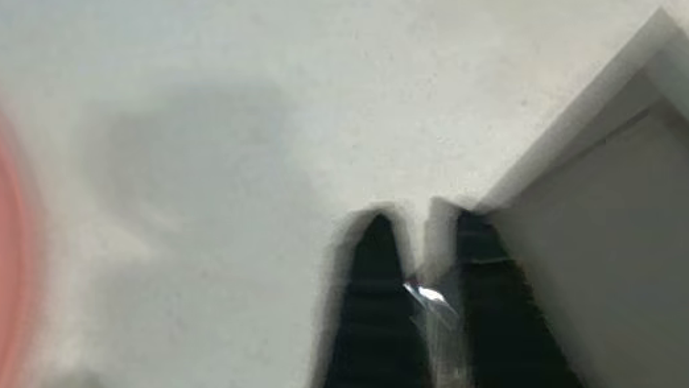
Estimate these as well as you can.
what depth is pixel <181, 353> at
Answer in m. approx. 0.294 meters
what depth is pixel <197, 310> at
Answer in m. approx. 0.301 meters
what depth is pixel <276, 366> at
Answer in m. approx. 0.301 meters
